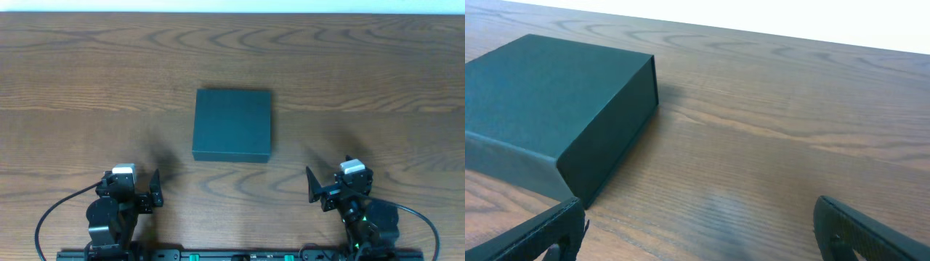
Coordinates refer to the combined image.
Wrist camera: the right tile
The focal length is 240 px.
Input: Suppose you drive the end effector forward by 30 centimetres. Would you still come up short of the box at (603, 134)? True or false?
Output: False
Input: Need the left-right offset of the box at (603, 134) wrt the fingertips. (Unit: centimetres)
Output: Left 9.4 centimetres
